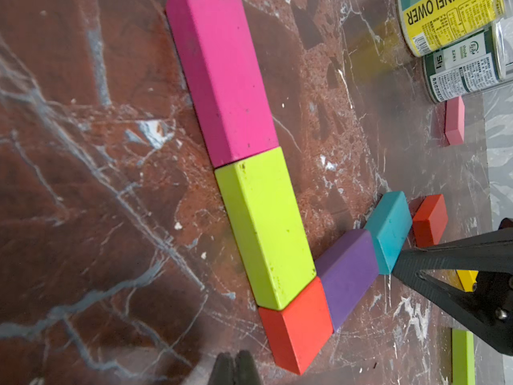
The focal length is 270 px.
Q: Please, the length of the lime green block @ x=254, y=181? Tell me briefly.
A: I'd guess 2 inches.
Q: Please give distance of the red corner block @ x=299, y=328 from the magenta block @ x=203, y=9. Tell me briefly.
A: roughly 5 inches
Q: Is the lime green block @ x=254, y=181 small enough across to fit a 2 inches opening? (yes/no)
A: Yes
Q: What's the distance to the red corner block @ x=299, y=328 from the camera position? Tell me briefly.
A: 5 inches, roughly.
